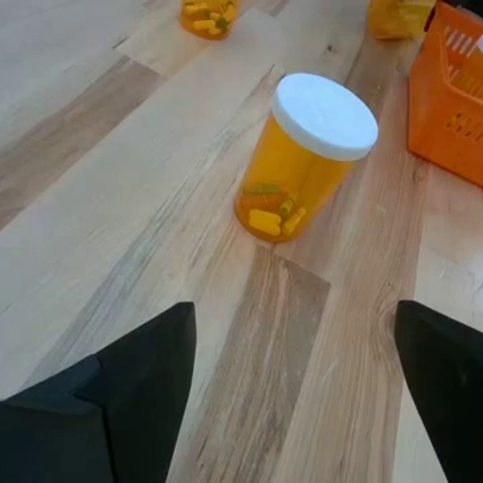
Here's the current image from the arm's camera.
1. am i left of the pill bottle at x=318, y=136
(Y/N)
Y.
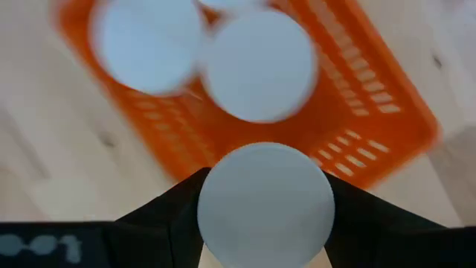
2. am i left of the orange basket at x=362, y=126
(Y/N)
Y.
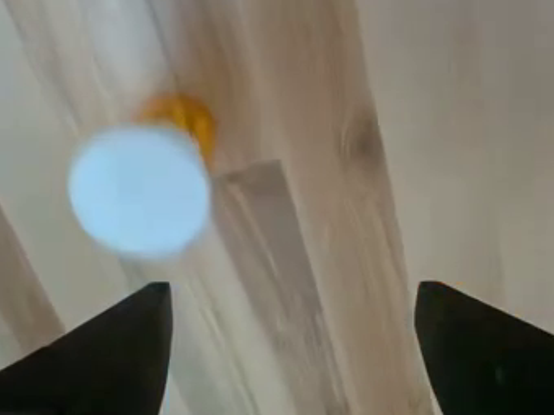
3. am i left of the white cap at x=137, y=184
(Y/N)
N.
